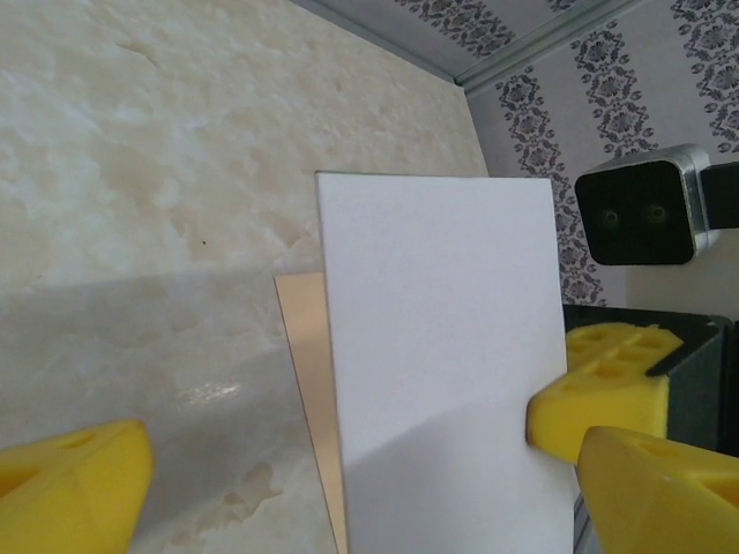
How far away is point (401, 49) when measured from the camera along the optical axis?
676 mm

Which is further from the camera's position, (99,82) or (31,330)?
(99,82)

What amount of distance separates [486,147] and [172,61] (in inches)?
24.90

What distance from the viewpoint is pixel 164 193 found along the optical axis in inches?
11.90

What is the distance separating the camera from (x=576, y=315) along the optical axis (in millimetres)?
202

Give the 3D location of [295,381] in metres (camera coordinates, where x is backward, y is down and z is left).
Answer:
(-0.346, 0.077, 0.051)

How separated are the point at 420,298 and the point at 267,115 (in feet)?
1.09

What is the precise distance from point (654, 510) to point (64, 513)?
0.305ft

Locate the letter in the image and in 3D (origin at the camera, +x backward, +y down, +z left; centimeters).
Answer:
[439,346], at (-11.8, 1.7, -2.0)

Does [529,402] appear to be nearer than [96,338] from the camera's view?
Yes

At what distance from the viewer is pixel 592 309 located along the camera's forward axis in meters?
0.20

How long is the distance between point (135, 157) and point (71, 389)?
0.489 ft

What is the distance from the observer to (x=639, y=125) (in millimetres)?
691

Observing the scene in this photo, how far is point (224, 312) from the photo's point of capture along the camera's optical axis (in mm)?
315

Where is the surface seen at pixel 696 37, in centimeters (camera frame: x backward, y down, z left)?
(-63.8, -34.5, -47.5)

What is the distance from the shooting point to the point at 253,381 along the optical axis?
31.8cm

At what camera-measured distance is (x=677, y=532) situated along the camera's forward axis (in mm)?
67

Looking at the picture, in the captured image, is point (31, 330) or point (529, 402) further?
point (31, 330)
